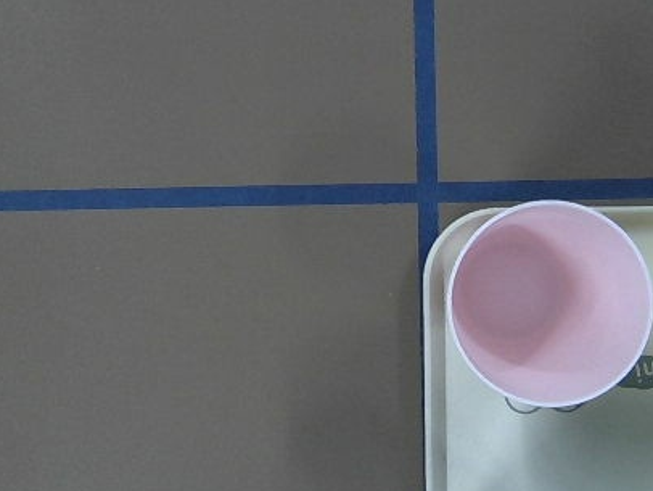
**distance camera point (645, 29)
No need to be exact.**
36 centimetres

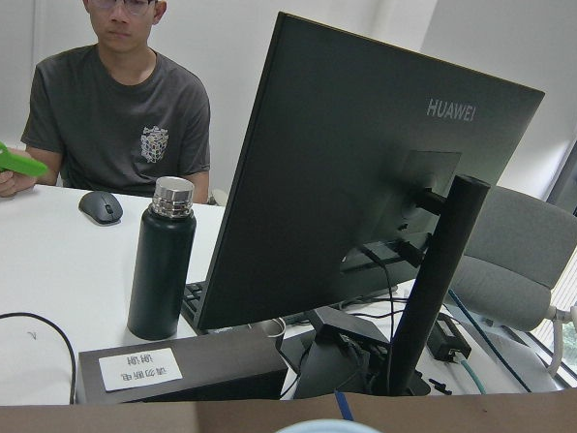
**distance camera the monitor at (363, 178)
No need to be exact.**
48 centimetres

